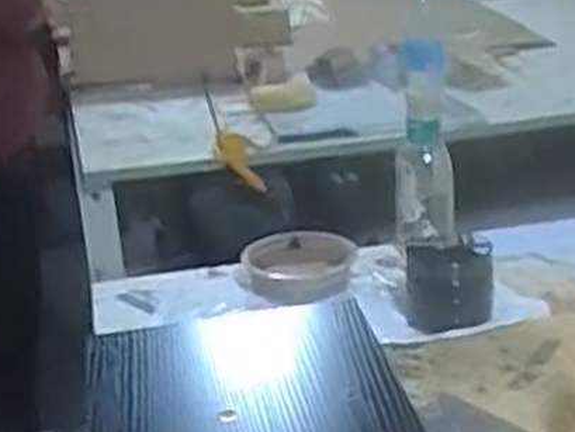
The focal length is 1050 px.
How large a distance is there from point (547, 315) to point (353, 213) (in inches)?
29.93

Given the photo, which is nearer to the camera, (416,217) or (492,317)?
(492,317)

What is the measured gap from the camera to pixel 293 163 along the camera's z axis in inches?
66.38

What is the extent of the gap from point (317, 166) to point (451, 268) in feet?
2.223

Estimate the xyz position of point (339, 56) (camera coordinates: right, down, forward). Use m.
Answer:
(0.094, -0.283, 1.881)

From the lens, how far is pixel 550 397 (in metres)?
0.910

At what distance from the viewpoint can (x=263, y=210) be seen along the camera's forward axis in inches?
69.55

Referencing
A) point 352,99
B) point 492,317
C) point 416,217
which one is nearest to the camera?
point 492,317

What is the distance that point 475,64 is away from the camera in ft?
6.066

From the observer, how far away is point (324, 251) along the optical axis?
1.249 metres

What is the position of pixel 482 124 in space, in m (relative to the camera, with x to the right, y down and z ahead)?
(0.319, -0.150, 1.701)

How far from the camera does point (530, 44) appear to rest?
2021 mm

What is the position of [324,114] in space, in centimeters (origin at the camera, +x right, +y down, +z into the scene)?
(6.4, -17.3, 180.6)

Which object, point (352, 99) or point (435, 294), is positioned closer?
point (435, 294)

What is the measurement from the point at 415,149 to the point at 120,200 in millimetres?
648

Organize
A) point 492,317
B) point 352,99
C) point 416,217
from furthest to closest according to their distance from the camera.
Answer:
point 352,99 → point 416,217 → point 492,317

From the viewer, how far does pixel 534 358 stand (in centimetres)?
98.5

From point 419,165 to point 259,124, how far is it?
23.62 inches

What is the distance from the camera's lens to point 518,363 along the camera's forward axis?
3.211 feet

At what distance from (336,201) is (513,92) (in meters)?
0.371

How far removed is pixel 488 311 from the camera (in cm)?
103.2

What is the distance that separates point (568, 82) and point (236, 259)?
828mm
